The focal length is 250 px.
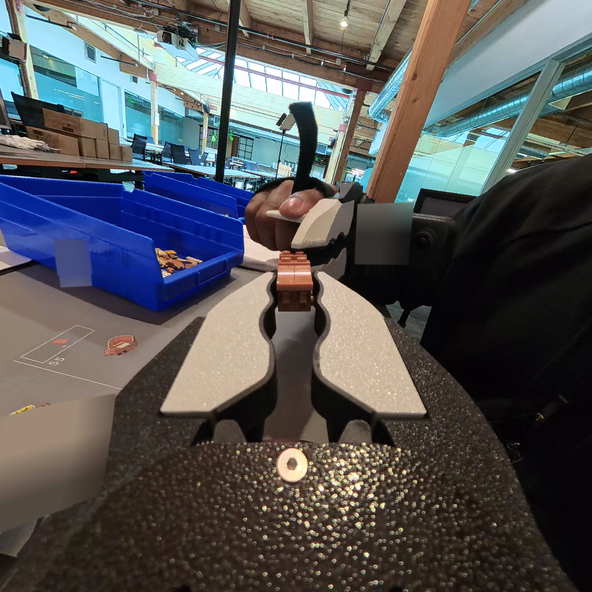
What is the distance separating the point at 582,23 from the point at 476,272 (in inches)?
126.32

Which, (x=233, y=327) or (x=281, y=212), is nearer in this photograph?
(x=233, y=327)

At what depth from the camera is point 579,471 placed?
0.651 feet

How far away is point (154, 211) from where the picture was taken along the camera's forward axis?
1.613 ft

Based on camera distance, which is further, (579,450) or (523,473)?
(523,473)

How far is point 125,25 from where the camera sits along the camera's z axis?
4.410 metres

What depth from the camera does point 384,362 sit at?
7.6 cm

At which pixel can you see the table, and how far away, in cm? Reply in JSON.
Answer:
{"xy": [64, 323], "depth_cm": 26.9}

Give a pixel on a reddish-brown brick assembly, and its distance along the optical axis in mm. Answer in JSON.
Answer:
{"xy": [294, 281], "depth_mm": 111}

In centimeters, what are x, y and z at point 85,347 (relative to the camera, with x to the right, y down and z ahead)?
(-20.8, 5.1, 24.6)

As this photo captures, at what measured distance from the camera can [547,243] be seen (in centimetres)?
26.9

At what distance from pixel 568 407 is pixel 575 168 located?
255 millimetres

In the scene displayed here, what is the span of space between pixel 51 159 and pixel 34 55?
6.035 m

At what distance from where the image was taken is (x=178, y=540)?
0.131ft

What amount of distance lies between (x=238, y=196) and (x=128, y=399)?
33.17 inches

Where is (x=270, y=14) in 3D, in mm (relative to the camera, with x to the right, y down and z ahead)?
(-411, -4601, 4062)

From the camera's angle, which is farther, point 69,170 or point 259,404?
point 69,170

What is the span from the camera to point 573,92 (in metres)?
2.446

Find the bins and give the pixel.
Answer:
(134, 230)

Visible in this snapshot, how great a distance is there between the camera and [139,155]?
4759 mm
